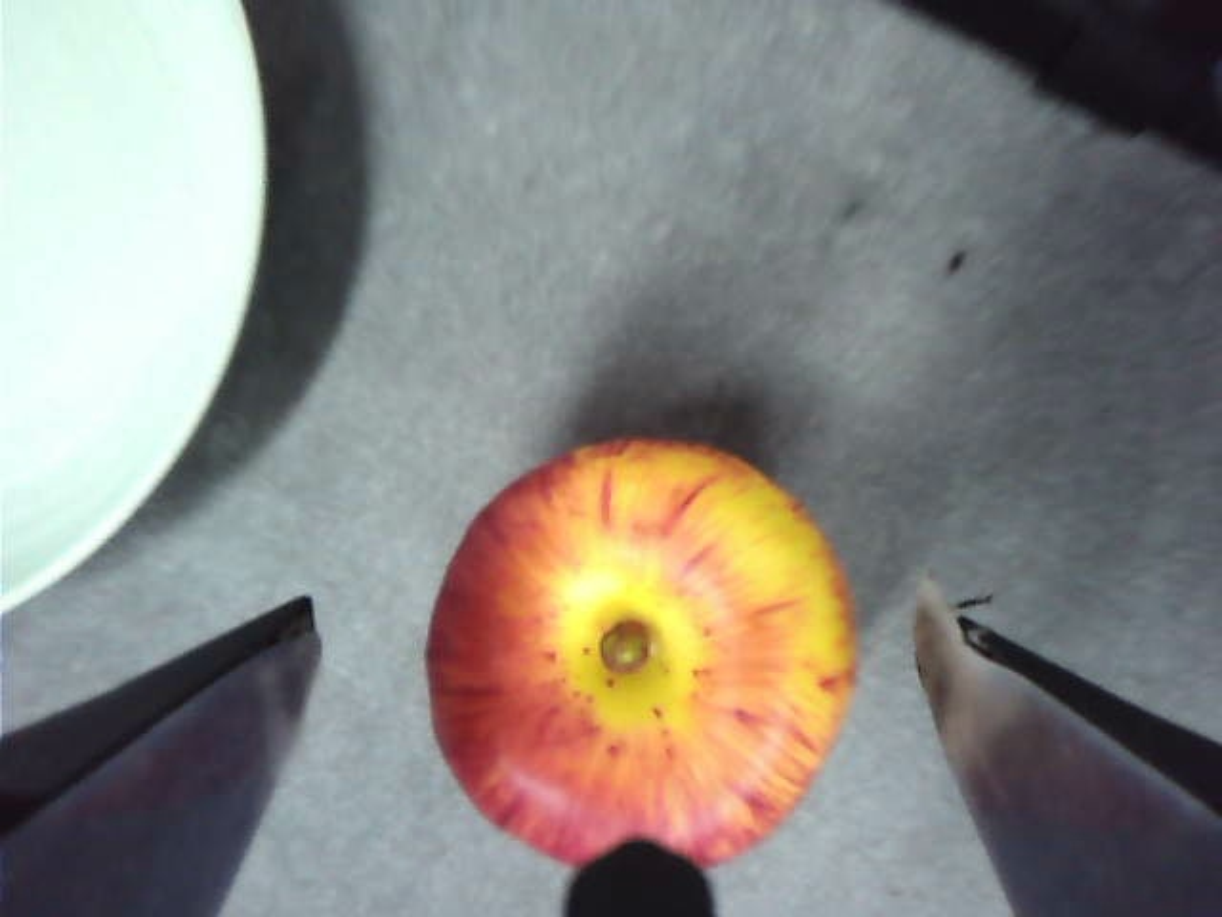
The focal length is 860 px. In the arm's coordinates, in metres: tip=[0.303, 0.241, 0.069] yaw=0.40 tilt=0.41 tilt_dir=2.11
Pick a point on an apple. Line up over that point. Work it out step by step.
Apple: pixel (642, 644)
Going straight down, the gripper lands at: (625, 622)
Offset right in the picture ~ 0.002 m
Offset up in the picture ~ -0.003 m
Picture right, in the arm's axes = (cos(yaw), sin(yaw)) = (cos(0.40), sin(0.40)) = (0.921, 0.389)
Picture up, in the arm's axes = (-sin(yaw), cos(yaw)) = (-0.389, 0.921)
Move = offset right * picture right + offset up * picture up = 0.002 * (0.921, 0.389) + (-0.003) * (-0.389, 0.921) = (0.003, -0.002) m
Target = tip + move = (0.303, 0.241) + (0.003, -0.002) = (0.306, 0.239) m
Distance to move = sqrt(0.003**2 + (-0.002)**2) = 0.004 m
Already lined up (within 0.02 m)? 0.004 < 0.02, so yes
